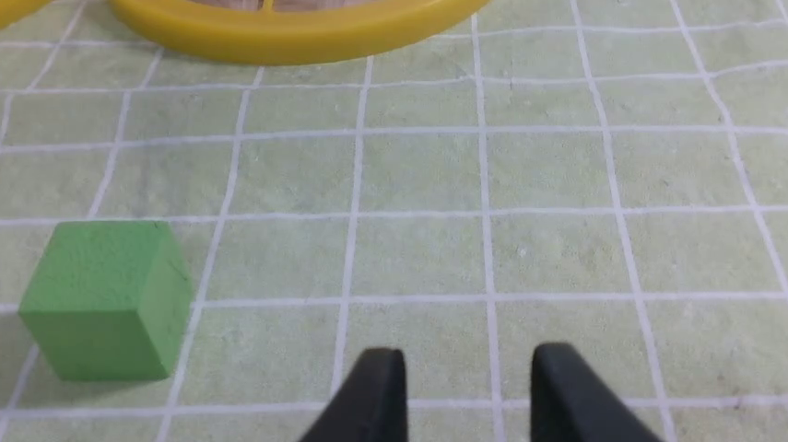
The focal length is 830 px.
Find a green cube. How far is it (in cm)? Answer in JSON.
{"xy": [101, 297], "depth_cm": 23.8}
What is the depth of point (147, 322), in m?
0.242
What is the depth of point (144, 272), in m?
0.245
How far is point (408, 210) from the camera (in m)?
0.311
